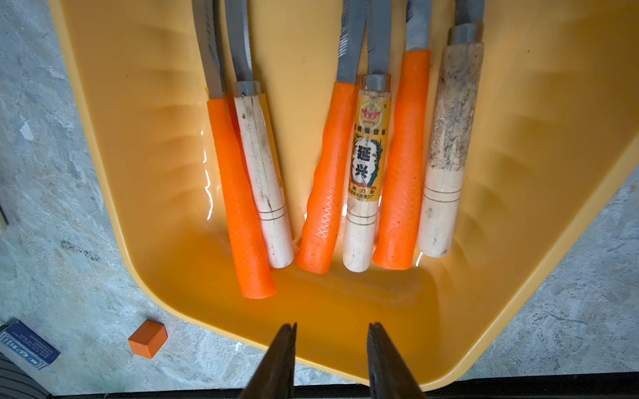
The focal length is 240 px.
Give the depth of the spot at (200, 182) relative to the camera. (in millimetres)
About 210 millimetres.

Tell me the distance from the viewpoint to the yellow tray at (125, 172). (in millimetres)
I'd estimate 157 millimetres.

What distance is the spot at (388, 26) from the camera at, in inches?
Depth: 5.2 inches.

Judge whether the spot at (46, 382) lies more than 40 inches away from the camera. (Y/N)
N

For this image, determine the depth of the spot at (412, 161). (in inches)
Somewhere near 6.1 inches.

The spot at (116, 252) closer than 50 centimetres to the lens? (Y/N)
Y

